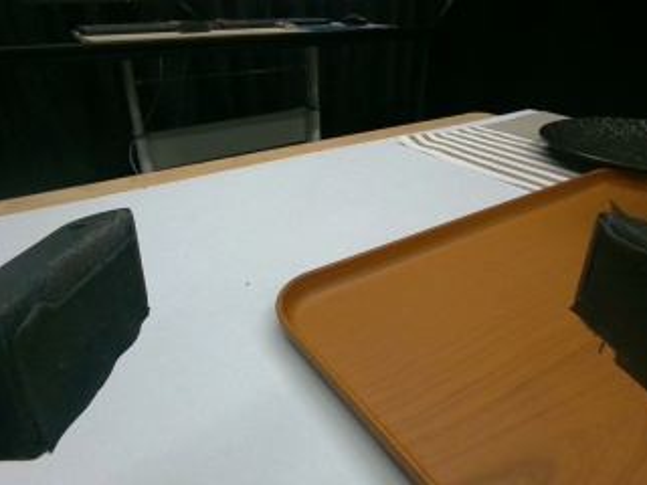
[request] is the surface at (x=11, y=124) further away than 4000 mm from cam
(A) No
(B) Yes
[reply] A
[request] Is distance camera to the surface at (x=603, y=126) smaller than 1200 mm?
(A) No
(B) Yes
[reply] B
[request] camera-to-surface at (x=61, y=138) minus camera-to-surface at (x=625, y=178)?
(A) 1748 mm
(B) 610 mm
(C) 1231 mm
(D) 866 mm
[reply] C
[request] How much further away from here is the surface at (x=29, y=55) than the surface at (x=401, y=215)?
(A) 134 mm
(B) 281 mm
(C) 588 mm
(D) 1232 mm
[reply] C
[request] Guess how far the surface at (x=255, y=417) is from the lens.
(A) 129 mm
(B) 189 mm
[reply] B
